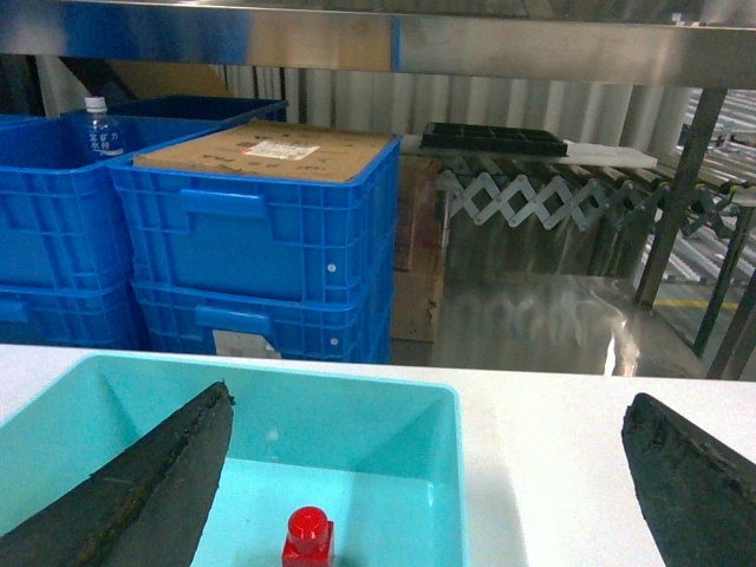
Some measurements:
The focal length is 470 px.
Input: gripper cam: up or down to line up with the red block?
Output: down
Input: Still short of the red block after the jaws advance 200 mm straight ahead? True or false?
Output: False.
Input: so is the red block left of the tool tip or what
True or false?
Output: True.
